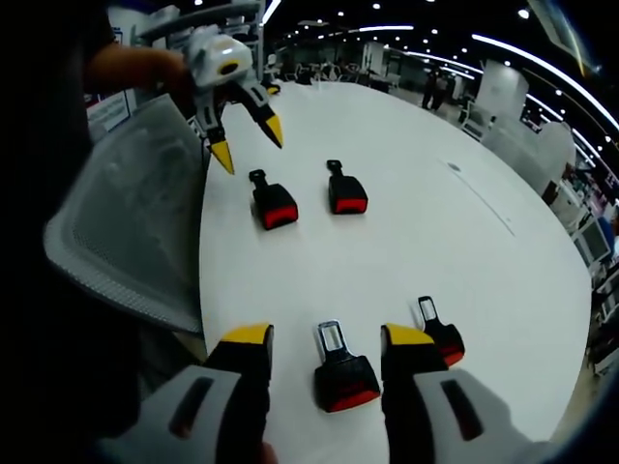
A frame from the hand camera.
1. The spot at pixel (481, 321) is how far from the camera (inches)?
About 7.3 in.
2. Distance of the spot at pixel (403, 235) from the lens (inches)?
About 10.8 in.
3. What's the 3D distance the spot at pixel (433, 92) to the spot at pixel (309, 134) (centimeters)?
About 553.6 cm.
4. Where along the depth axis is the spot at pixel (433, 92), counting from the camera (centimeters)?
About 360.6 cm.
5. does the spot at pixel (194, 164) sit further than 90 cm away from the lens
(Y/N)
N.
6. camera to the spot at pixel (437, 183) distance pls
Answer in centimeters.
About 38.1 cm.
